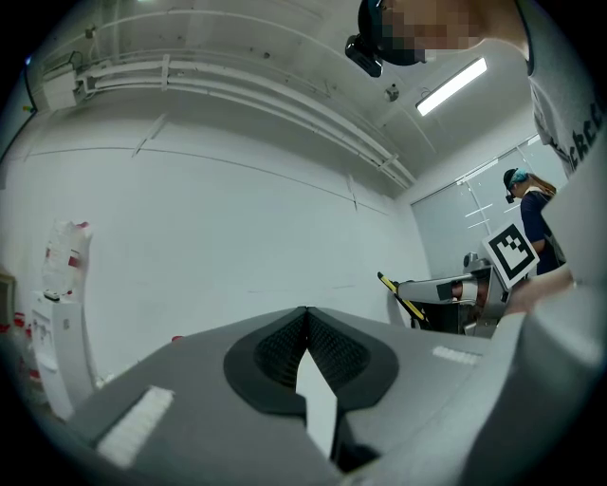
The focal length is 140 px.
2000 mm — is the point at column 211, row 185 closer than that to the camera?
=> yes
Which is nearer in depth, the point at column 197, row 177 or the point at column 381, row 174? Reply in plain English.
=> The nearer one is the point at column 197, row 177.
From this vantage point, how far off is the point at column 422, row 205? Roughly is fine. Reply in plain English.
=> I'd estimate 2024 mm.
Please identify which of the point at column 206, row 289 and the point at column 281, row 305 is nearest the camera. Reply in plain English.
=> Looks like the point at column 206, row 289.
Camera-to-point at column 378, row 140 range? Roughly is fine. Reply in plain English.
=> It's roughly 2017 mm from the lens.
